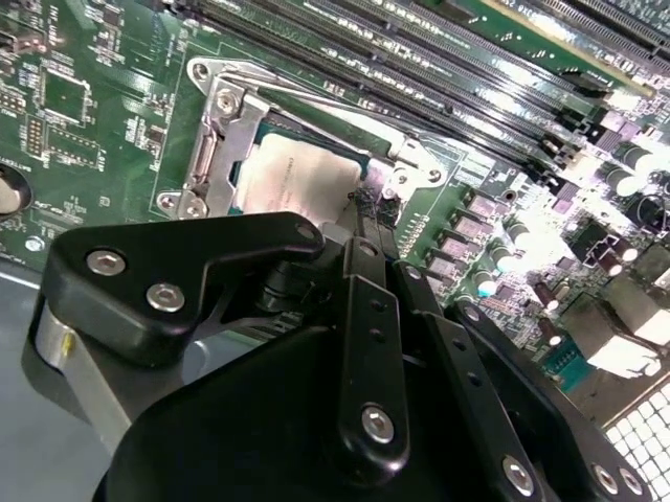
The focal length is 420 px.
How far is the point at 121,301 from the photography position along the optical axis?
0.067 m

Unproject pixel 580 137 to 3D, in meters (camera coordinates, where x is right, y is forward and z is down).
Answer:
(0.083, 0.138, -0.037)

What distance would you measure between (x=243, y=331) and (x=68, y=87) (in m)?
0.126

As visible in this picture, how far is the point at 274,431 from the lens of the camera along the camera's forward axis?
63 mm

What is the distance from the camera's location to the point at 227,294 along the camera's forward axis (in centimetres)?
9.8

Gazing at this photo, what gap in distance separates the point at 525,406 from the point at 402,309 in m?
0.036

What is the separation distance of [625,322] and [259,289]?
0.154 meters

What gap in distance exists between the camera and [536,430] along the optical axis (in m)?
0.092

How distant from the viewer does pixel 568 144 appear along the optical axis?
144 millimetres

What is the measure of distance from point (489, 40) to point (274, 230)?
0.314ft

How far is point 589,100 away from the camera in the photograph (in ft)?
0.460

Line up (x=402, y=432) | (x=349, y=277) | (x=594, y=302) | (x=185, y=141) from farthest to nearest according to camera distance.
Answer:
(x=594, y=302) > (x=185, y=141) > (x=349, y=277) > (x=402, y=432)

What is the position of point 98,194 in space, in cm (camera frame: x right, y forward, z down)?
(-9.8, 17.3, -2.3)

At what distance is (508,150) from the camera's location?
0.499ft

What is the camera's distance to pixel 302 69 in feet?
0.467

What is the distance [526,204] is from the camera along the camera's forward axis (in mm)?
167

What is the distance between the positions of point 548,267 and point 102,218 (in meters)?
0.196

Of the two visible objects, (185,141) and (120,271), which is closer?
(120,271)

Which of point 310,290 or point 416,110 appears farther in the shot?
point 416,110

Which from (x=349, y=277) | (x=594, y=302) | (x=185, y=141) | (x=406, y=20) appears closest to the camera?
(x=349, y=277)

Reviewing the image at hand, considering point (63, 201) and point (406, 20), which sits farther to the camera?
point (63, 201)

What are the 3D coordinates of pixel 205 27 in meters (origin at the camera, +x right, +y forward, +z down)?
(-0.043, 0.138, -0.074)
